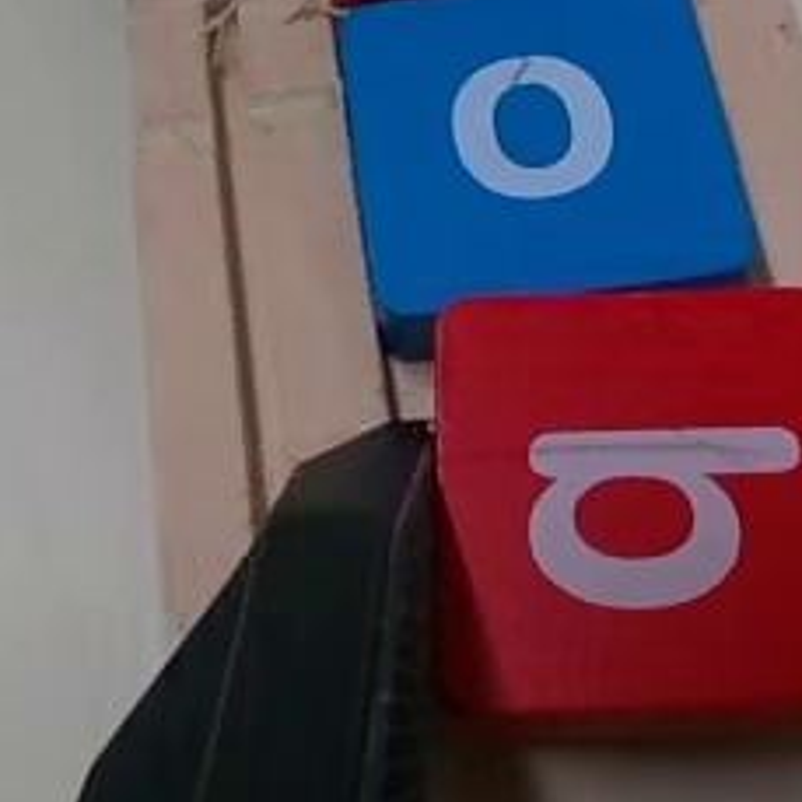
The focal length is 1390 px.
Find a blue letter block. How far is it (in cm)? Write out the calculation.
Pixel: (541, 138)
Endpoints: (358, 189), (720, 105)
Size in pixels = sqrt((720 - 358)**2 + (189 - 105)**2) = 372 px
True size ~ 3.2 cm
Depth = focal length * true size / size in pixels = 1390 * 3.2 / 372 = 12.0 cm
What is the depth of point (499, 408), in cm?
9.7
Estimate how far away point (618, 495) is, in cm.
9.4
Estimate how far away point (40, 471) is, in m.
0.124
